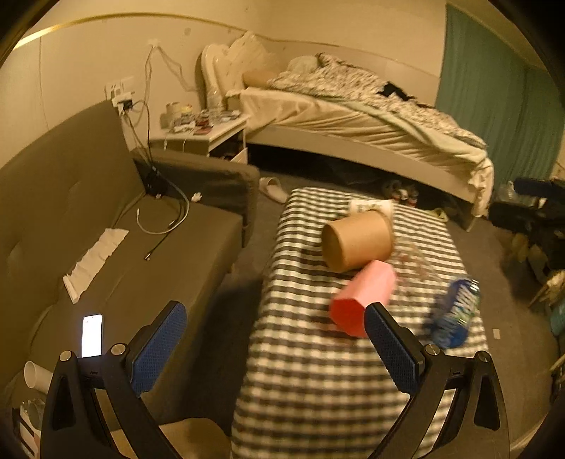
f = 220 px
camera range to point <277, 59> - 187 centimetres
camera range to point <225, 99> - 119 centimetres
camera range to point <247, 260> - 97 centimetres
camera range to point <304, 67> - 131 centimetres
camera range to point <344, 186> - 146 centimetres
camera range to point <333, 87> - 111 centimetres
